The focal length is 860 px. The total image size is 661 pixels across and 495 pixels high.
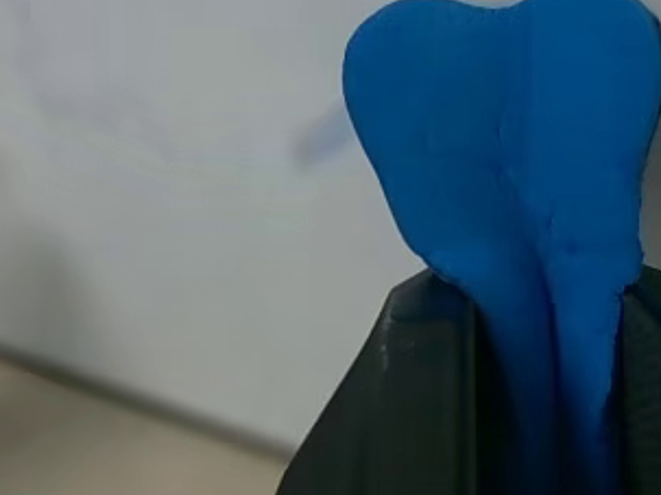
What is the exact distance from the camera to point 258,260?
15.2 cm

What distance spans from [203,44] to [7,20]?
3.7 centimetres

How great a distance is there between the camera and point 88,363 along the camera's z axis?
20.5cm

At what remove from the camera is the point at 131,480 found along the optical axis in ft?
0.63

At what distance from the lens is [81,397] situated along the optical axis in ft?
0.68

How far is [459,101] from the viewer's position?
9.0cm

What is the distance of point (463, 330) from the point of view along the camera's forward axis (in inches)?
3.06

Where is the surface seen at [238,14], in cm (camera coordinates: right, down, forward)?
(-1.2, -3.2, 11.9)

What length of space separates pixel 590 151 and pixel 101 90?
8.6cm

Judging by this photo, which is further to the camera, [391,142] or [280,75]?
[280,75]

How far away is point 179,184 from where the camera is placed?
14.8cm

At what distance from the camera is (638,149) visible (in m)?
0.08

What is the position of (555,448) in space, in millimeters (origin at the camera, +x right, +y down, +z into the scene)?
(22, 19, 82)

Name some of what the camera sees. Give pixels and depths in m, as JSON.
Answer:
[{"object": "eraser", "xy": [515, 199], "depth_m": 0.087}]

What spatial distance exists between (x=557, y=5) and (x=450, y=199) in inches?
0.91

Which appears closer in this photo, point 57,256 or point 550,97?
point 550,97

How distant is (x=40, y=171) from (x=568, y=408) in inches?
4.54
